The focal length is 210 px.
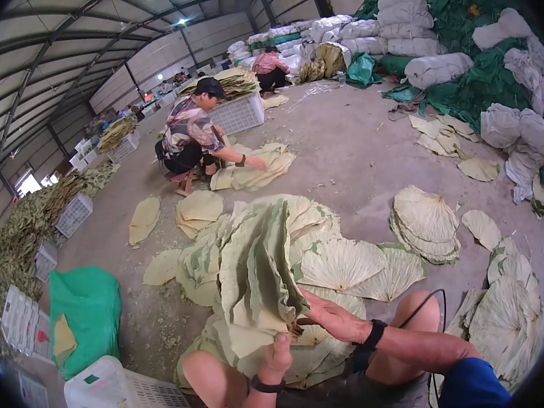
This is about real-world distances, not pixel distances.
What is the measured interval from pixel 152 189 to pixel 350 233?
1.89 m

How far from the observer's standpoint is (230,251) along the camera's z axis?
0.804 ft

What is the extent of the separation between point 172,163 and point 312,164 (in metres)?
0.96

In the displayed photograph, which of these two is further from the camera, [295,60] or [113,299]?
[295,60]

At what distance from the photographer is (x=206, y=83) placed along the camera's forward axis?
3.826 feet

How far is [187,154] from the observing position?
1.42m

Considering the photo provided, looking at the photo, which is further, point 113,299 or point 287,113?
point 287,113

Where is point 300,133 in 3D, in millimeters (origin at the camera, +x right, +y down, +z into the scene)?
(239, -592, 1673)

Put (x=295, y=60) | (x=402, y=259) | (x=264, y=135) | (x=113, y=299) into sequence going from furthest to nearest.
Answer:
(x=295, y=60)
(x=264, y=135)
(x=113, y=299)
(x=402, y=259)

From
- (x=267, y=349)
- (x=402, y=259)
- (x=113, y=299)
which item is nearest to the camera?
(x=267, y=349)

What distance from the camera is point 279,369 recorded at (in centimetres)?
27.3

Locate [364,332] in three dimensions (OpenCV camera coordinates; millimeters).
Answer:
(147, 205, 262)

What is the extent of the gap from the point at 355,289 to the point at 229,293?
701mm

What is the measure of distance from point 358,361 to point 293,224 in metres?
0.65

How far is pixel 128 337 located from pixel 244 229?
1.24 metres

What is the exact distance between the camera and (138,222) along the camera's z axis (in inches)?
62.32

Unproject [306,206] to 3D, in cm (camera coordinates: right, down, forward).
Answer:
(17.7, 1.2, 105.7)

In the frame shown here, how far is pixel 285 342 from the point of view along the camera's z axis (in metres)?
0.27

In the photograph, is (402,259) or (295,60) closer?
(402,259)

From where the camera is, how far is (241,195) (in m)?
1.43

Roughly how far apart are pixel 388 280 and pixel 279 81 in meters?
2.73

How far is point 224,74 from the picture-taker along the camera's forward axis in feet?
5.29

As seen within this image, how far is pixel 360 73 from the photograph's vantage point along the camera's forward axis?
199.1 cm
